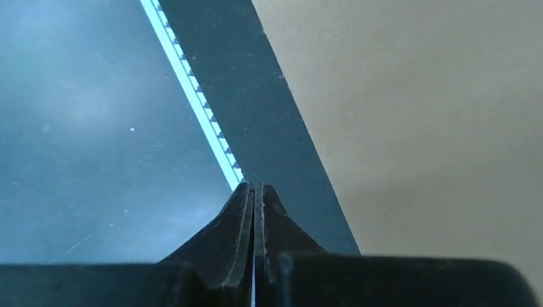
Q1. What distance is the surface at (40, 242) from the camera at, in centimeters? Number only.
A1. 33.7

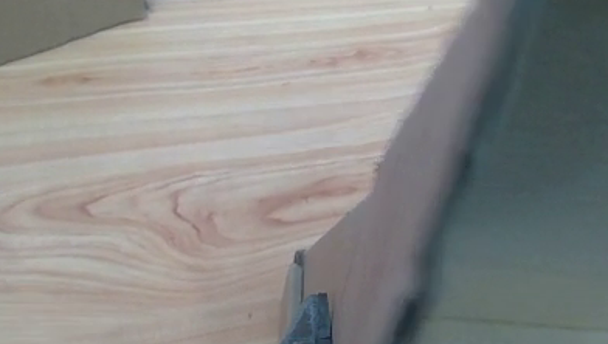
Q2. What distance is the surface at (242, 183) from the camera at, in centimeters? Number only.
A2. 33.0

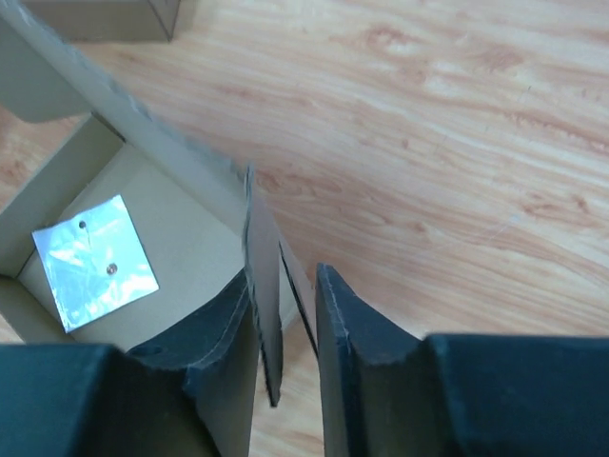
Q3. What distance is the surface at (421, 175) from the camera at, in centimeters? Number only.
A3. 38.8

